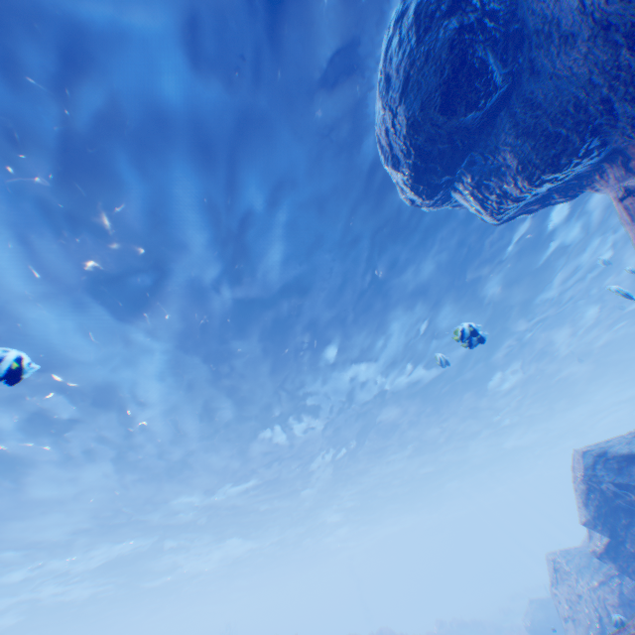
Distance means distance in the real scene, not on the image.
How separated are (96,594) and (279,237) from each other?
41.1 m

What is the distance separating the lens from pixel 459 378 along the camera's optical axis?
21.1m

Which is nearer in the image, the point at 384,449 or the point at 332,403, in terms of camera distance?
the point at 332,403

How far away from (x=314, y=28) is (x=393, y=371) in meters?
15.0

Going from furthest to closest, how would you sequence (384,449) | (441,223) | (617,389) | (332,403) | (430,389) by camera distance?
(617,389) → (384,449) → (430,389) → (332,403) → (441,223)

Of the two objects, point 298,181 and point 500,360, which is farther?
point 500,360

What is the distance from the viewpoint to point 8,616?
27.3 metres

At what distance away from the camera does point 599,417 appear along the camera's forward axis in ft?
141

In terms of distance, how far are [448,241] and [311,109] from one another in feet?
23.5

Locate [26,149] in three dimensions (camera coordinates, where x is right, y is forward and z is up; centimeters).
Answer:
(-614, 669, 354)

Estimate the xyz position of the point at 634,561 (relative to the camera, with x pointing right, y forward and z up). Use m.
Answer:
(7.83, 7.84, -6.01)

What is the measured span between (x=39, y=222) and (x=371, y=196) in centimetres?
882

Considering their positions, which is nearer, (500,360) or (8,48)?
(8,48)

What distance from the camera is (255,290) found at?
36.2 feet

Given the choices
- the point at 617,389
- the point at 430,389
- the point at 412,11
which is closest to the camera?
the point at 412,11

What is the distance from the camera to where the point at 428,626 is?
149 feet

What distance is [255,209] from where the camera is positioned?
9.05 metres

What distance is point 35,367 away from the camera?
3.71 metres

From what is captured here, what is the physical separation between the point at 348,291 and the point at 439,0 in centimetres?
870

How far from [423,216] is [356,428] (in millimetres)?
15394

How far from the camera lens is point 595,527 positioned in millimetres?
8336

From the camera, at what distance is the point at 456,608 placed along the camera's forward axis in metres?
52.6

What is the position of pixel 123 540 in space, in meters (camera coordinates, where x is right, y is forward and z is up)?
(-14.13, 23.12, -16.22)
